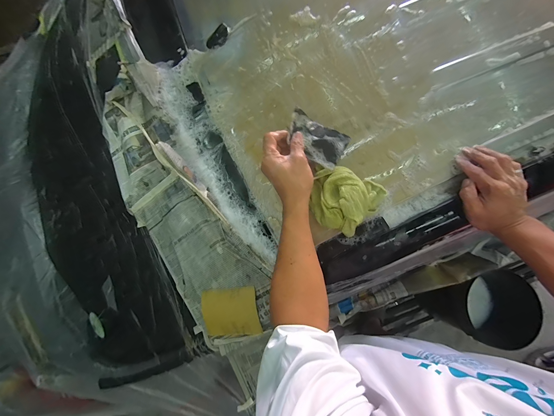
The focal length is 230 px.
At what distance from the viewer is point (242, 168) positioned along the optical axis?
522mm

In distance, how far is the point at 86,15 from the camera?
29.03 inches

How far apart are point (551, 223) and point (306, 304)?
689 millimetres

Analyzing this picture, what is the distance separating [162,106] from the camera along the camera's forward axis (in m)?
0.564

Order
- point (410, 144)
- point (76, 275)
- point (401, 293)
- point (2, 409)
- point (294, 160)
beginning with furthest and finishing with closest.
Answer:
point (2, 409)
point (76, 275)
point (401, 293)
point (410, 144)
point (294, 160)

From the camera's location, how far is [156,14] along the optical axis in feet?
2.016

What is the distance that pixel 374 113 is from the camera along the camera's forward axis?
0.467 metres

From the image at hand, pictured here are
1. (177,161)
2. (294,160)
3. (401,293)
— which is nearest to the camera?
(294,160)

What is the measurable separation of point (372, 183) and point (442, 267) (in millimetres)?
352

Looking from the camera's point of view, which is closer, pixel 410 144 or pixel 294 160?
pixel 294 160

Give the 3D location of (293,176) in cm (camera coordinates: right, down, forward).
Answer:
(2.5, -4.9, 36.9)

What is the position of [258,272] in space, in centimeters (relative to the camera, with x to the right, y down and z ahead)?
(-4.1, 14.1, 51.4)

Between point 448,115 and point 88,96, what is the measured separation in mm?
942

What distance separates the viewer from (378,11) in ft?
1.607

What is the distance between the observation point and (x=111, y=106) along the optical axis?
1.871ft

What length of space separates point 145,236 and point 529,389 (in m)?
0.722

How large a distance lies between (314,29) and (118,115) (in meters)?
0.487

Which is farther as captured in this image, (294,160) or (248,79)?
(248,79)

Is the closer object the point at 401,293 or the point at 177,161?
the point at 177,161

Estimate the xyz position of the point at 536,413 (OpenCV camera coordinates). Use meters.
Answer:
(0.204, 0.161, 0.184)

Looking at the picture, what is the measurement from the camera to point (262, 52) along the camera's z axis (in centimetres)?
51.2

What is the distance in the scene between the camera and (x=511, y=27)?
0.487 meters

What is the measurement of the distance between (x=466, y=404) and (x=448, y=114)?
1.541ft
